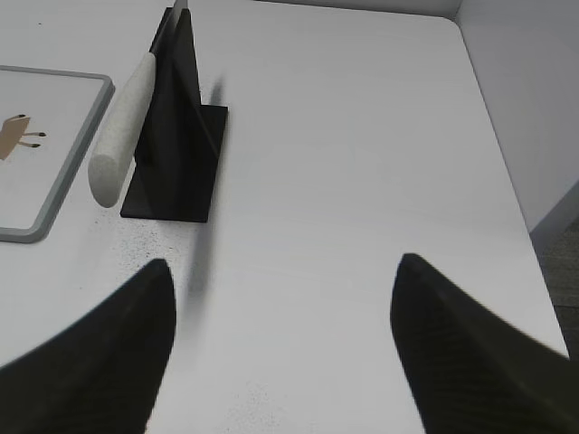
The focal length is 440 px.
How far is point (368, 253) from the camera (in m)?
0.40
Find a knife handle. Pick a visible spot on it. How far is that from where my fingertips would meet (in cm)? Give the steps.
Where the fingertips would meet: at (286, 293), depth ≈ 12.1 cm
Knife handle: at (109, 163), depth ≈ 25.6 cm
Ahead = object depth - fingertip depth = 25.6 - 12.1 = 13.5 cm
Right of the fingertips ≈ -10.3 cm
Down from the fingertips ≈ -4.7 cm
Distance = √(ahead² + right² + down²) = √(13.5² + (-10.3)² + (-4.7)²) = 17.6 cm
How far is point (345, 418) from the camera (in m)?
0.32
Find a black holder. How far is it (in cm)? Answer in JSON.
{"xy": [177, 151], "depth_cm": 40.0}
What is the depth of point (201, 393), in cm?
32.3
